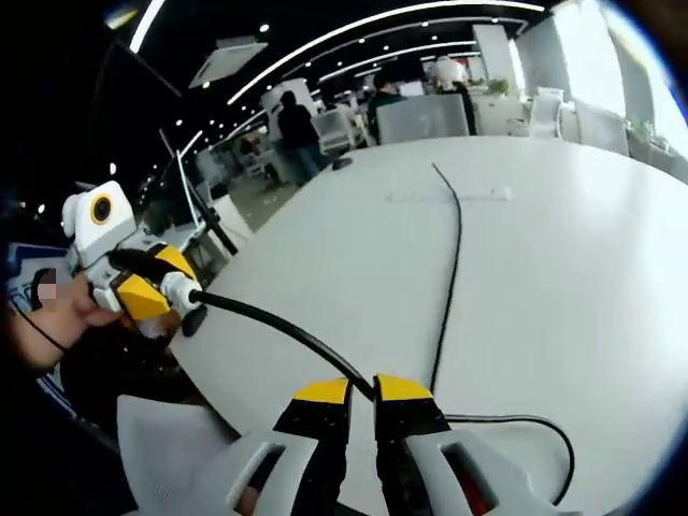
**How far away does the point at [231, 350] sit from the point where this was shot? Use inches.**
14.1 inches

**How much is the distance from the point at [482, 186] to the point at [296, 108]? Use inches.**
115.5 inches

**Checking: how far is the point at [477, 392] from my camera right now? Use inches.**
7.4 inches

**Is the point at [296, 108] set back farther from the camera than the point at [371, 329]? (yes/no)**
yes

